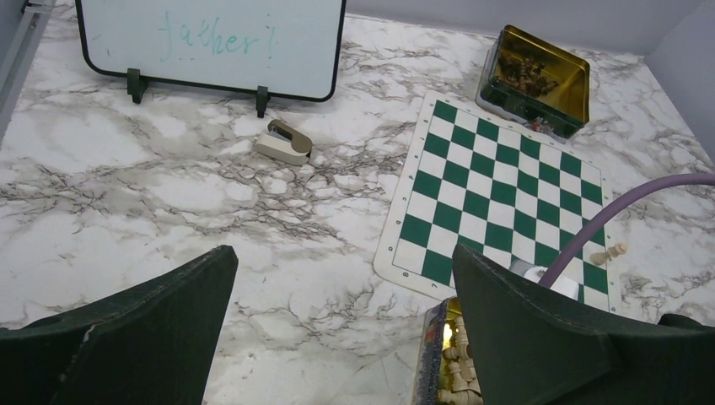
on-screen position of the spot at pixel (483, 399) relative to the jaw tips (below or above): below
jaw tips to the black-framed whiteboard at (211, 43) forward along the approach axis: 354 mm
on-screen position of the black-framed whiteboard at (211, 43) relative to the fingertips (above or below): above
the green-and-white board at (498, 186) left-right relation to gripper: right
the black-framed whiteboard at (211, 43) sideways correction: left by 172 mm
